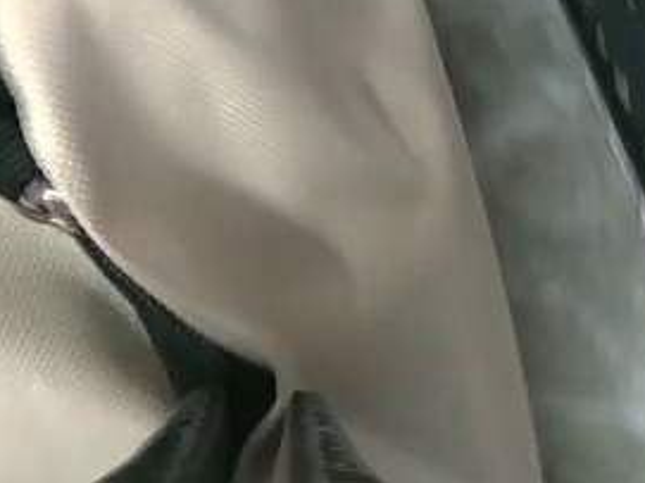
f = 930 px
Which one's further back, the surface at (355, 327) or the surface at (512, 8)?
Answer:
The surface at (512, 8) is further away.
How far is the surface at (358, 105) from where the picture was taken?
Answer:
It's 17.6 centimetres away.
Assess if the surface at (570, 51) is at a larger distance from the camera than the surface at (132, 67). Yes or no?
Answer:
Yes.
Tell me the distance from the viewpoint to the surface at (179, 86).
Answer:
Close to 16.3 centimetres.
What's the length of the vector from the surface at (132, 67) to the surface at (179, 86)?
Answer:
Straight line: 0.9 centimetres.
